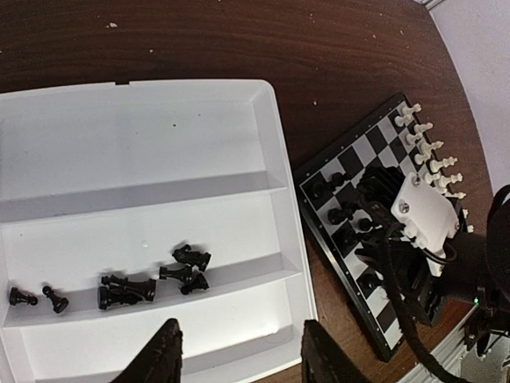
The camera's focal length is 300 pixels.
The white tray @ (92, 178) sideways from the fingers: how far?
Left by 0.130 meters.
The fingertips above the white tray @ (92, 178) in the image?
No.
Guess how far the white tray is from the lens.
Around 0.235 meters.
